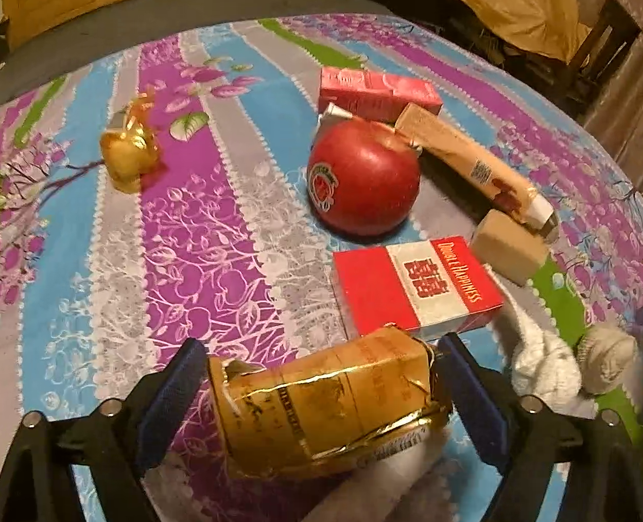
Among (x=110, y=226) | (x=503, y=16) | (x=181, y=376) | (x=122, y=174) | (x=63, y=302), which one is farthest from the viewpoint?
(x=503, y=16)

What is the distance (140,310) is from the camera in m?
0.163

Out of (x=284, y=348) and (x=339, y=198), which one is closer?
(x=284, y=348)

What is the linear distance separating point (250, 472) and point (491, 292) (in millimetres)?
152

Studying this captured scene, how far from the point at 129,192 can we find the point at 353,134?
0.594 ft

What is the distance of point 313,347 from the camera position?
0.535 feet

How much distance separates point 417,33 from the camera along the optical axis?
0.583m

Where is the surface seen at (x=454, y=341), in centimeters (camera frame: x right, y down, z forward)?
(4.6, 2.8, 10.0)

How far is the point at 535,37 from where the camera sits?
0.874 metres

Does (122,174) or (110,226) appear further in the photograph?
(122,174)

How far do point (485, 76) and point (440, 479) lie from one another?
0.600m

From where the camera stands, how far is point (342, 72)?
0.996 feet

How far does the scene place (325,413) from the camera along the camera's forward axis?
101 mm

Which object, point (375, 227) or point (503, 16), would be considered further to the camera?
point (503, 16)

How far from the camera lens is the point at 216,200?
0.220 metres

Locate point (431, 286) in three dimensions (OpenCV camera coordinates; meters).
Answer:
(0.059, 0.014, 0.163)

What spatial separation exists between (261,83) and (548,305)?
1.255ft

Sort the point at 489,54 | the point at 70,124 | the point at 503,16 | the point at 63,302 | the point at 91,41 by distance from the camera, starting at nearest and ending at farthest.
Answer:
the point at 63,302, the point at 70,124, the point at 91,41, the point at 503,16, the point at 489,54

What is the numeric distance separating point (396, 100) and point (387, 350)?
0.272m

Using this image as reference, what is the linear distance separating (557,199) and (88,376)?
42.7cm

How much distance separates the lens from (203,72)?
35.8 cm

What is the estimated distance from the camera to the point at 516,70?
1.089 m

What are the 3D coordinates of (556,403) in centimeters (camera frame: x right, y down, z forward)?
(13.2, 8.1, 12.7)
